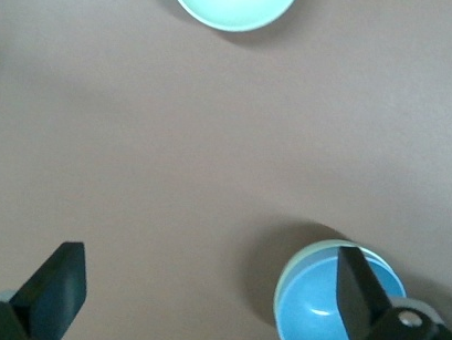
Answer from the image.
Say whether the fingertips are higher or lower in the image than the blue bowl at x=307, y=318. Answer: In the image, the fingertips appear higher than the blue bowl at x=307, y=318.
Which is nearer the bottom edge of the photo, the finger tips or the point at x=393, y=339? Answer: The point at x=393, y=339 is closer to the bottom edge than the finger tips.
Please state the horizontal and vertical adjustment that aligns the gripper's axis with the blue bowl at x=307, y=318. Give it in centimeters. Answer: The gripper should go 8.6 centimeters right and 19.8 centimeters down.
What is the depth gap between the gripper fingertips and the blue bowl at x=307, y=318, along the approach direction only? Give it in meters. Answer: The blue bowl at x=307, y=318 is 0.292 meters ahead.
